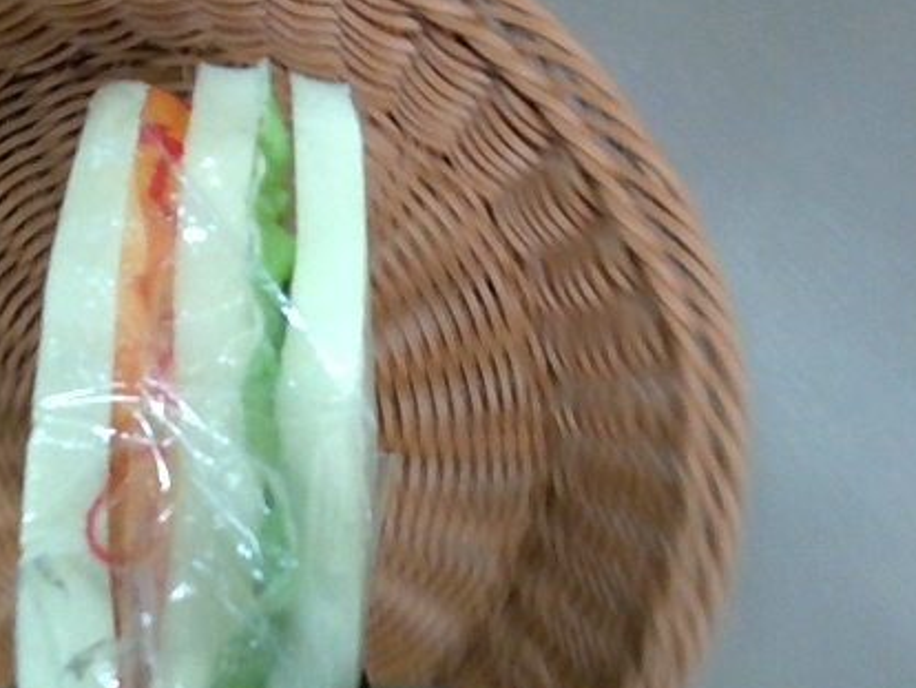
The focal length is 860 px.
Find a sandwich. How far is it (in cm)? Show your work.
Location: (198, 523)
Opposite edges: (29, 445), (372, 445)
Apparent span = 372 − 29 = 343 px
Physical span ≈ 4.7 cm
Distance from the camera = focal length × physical span ÷ apparent span = 860 × 4.7 ÷ 343 = 11.8 cm
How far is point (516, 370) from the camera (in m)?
0.24
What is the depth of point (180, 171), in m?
0.13
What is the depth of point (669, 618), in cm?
21.5
